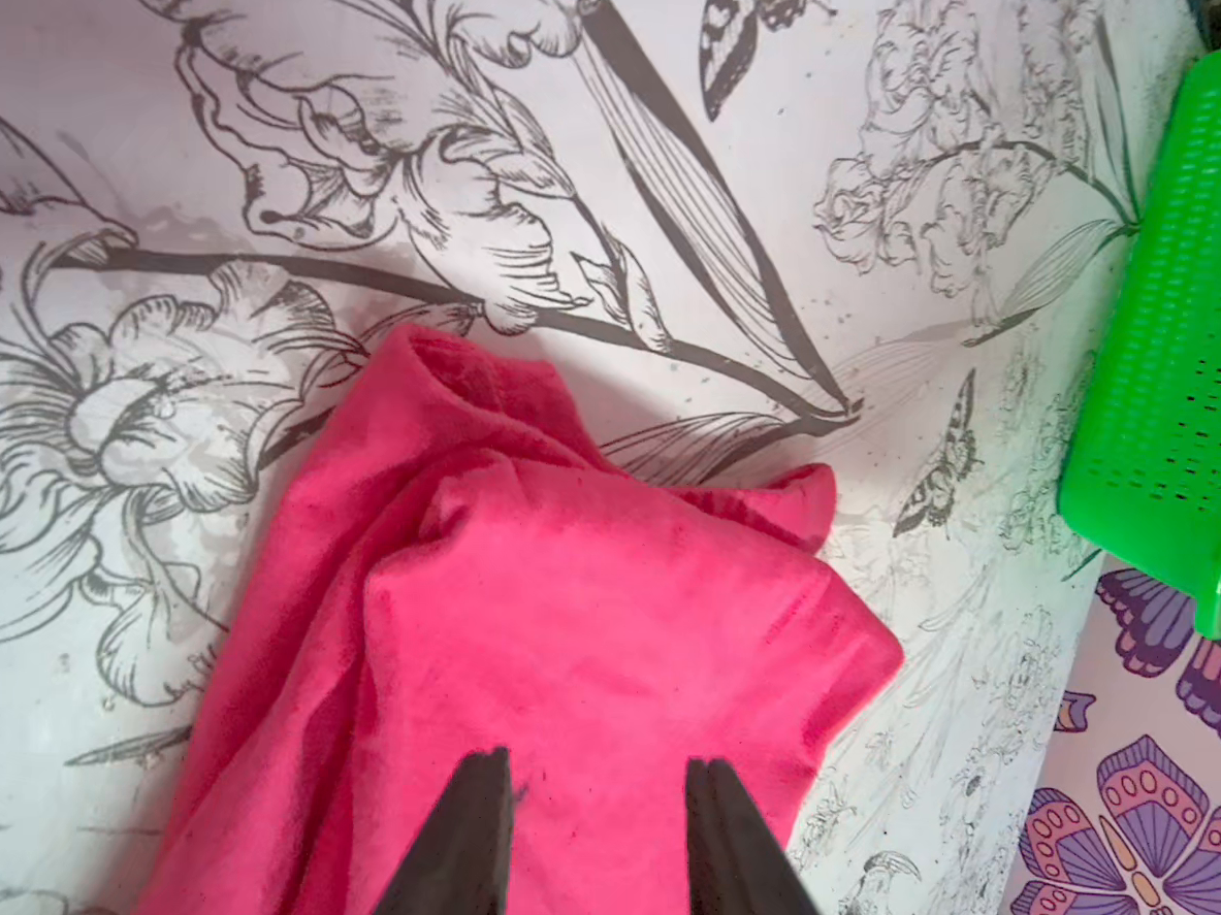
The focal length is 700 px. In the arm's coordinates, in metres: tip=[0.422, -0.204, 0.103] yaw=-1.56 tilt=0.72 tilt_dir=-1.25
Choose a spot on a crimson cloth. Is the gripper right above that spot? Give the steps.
Crimson cloth: at (492, 596)
Where the gripper would land: (415, 605)
Offset right in the image: about 0.016 m
Offset up in the image: about -0.004 m
Image right, in the arm's axes = (cos(yaw), sin(yaw)) = (cos(-1.56), sin(-1.56)) = (0.011, -1.000)
Image up, in the arm's axes = (-sin(yaw), cos(yaw)) = (1.000, 0.011)
Move = offset right * image right + offset up * image up = 0.016 * (0.011, -1.000) + (-0.004) * (1.000, 0.011) = (-0.004, -0.016) m
Goal = tip + move = (0.422, -0.204) + (-0.004, -0.016) = (0.418, -0.220) m
Distance to move = sqrt((-0.004)^2 + (-0.016)^2) = 0.016 m
Lined up (within 0.02 m)? 0.016 < 0.02, so yes
